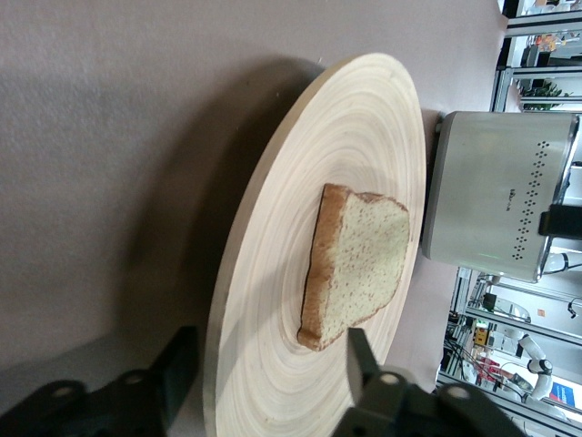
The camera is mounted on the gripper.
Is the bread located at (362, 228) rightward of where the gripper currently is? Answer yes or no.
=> Yes
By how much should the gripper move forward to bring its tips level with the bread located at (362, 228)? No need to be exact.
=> 9 centimeters
